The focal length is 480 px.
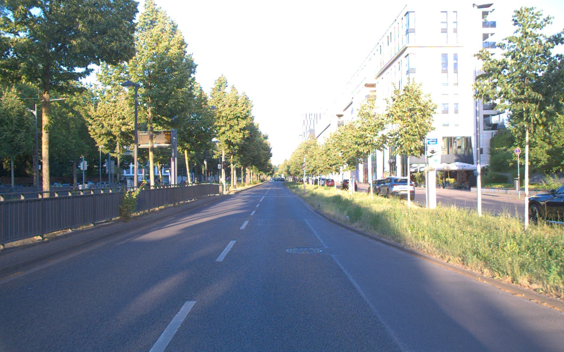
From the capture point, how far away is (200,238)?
41.0 ft

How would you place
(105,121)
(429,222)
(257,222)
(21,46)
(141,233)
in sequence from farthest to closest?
1. (105,121)
2. (257,222)
3. (429,222)
4. (141,233)
5. (21,46)

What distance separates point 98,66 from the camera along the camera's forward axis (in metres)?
11.1

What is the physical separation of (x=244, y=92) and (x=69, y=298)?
4564 cm

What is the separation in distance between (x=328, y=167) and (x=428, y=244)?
41.2 metres

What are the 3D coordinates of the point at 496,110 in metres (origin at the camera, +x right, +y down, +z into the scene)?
(5.34, -1.56, 11.99)

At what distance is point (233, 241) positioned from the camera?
11.7 meters

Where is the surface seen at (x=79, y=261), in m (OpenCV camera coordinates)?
(-3.71, 1.50, 8.93)

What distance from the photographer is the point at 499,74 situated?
12.2 metres

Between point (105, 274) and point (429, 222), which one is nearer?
point (105, 274)

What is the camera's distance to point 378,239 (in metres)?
12.3

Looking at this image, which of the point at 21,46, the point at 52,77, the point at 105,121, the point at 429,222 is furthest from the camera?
the point at 105,121

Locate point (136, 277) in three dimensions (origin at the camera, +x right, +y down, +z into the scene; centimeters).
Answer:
(-224, 149, 745)

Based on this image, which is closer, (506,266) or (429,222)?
(506,266)

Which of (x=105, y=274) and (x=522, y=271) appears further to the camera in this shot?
(x=105, y=274)

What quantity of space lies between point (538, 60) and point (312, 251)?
7422mm

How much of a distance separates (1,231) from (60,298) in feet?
10.6

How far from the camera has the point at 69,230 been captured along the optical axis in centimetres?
1154

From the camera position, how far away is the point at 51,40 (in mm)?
10662

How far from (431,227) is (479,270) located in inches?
177

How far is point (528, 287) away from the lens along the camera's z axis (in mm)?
6557

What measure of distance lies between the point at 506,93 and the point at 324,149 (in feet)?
129

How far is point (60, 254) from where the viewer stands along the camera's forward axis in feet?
30.3
